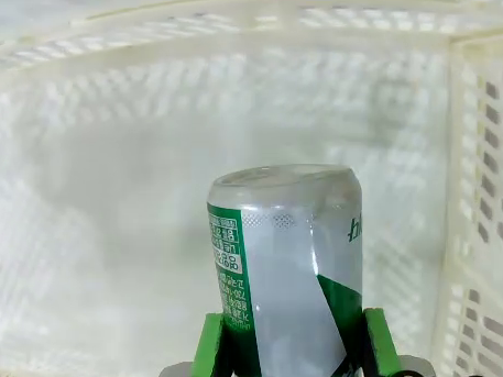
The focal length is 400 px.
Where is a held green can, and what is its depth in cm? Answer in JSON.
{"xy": [292, 330], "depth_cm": 12.0}
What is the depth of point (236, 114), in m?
0.205
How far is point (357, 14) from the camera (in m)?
0.151
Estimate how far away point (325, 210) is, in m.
0.115
